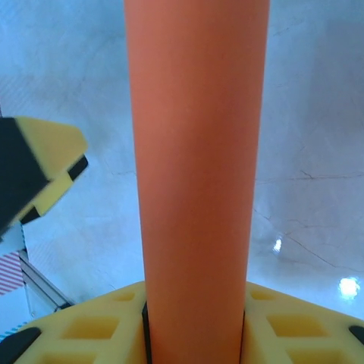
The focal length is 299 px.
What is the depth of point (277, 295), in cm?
7.6
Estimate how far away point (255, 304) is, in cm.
7.2
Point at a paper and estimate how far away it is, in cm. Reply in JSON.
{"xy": [196, 151], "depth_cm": 5.4}
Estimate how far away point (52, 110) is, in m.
0.370
